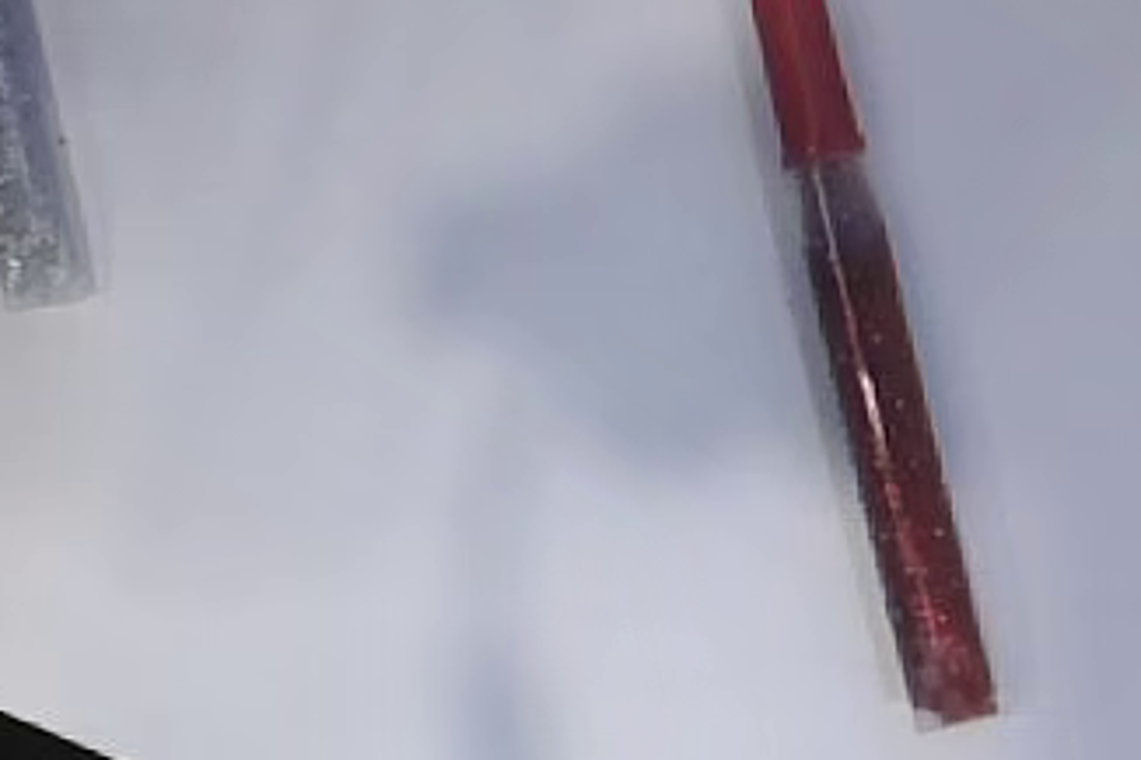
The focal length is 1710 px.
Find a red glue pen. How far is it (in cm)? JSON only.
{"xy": [876, 358], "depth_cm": 28.6}
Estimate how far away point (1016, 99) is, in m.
0.288
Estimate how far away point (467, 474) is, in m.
0.309
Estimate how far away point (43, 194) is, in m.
0.306
